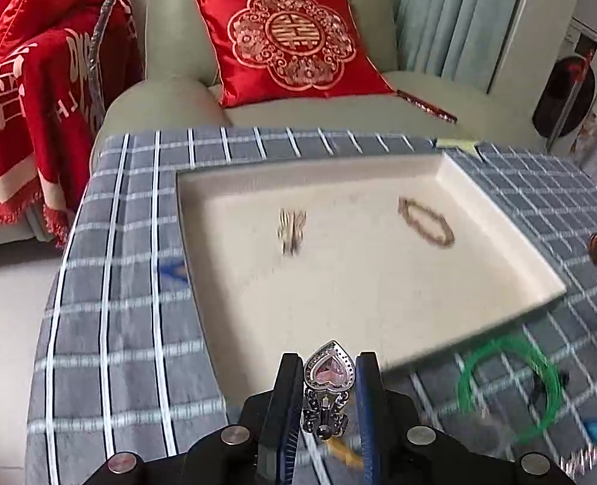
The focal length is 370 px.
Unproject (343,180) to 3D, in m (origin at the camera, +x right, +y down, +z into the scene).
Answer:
(0.045, -0.063, 0.370)

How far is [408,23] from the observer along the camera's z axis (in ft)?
3.71

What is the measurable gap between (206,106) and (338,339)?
0.57 m

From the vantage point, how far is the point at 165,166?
37.2 cm

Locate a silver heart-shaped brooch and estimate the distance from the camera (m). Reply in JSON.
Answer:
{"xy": [327, 387], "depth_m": 0.119}

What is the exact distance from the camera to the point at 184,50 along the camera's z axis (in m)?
0.86

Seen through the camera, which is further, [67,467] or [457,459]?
[67,467]

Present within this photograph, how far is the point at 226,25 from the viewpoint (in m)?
0.77

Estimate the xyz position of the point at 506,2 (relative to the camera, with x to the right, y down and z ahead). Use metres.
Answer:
(0.586, -0.727, 0.802)

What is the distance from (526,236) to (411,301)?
14.5cm

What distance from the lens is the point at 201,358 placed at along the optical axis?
0.22m

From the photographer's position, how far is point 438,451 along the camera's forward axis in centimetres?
6.4

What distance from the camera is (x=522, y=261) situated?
30.7cm

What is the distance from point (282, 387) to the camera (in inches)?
3.62

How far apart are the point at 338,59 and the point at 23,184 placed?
0.77m

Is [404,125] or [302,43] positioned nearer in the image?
[404,125]

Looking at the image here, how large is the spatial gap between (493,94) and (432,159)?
887 millimetres

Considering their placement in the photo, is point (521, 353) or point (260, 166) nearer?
point (521, 353)

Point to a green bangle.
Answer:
(506, 387)
